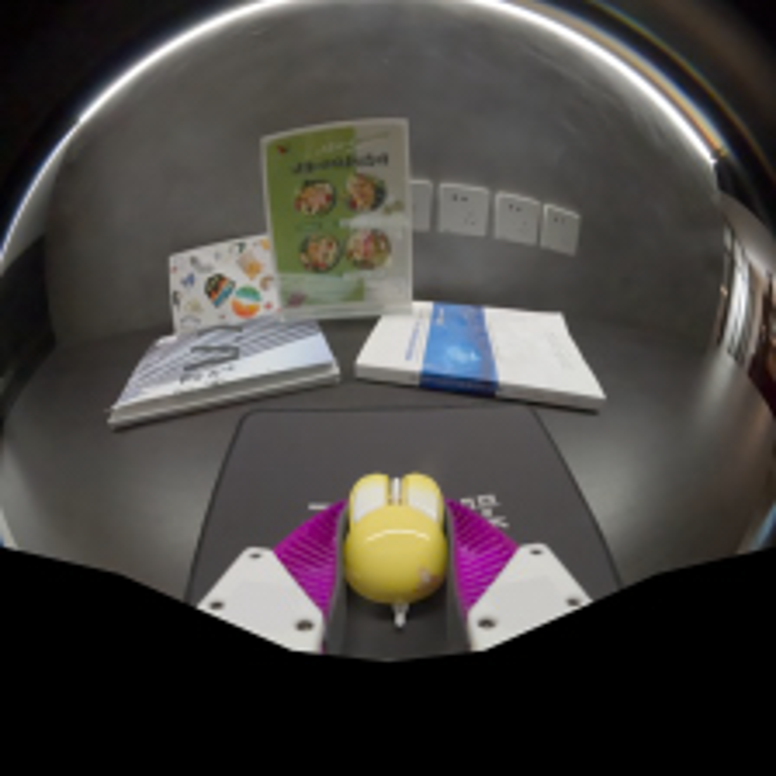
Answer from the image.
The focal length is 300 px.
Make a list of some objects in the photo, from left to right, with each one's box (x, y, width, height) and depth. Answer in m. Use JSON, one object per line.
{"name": "gray striped book", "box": [107, 319, 233, 111], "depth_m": 0.333}
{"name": "white patterned card", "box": [170, 236, 111, 97], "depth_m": 0.444}
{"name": "black mouse pad", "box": [187, 405, 433, 253], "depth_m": 0.239}
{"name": "green menu sign", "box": [263, 118, 149, 201], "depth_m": 0.359}
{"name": "white and blue book", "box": [357, 301, 249, 108], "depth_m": 0.362}
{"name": "white wall socket", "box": [412, 180, 21, 52], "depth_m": 0.419}
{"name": "white wall socket", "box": [436, 184, 52, 52], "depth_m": 0.437}
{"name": "white wall socket", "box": [495, 191, 45, 55], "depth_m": 0.442}
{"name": "white wall socket", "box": [540, 204, 42, 52], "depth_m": 0.452}

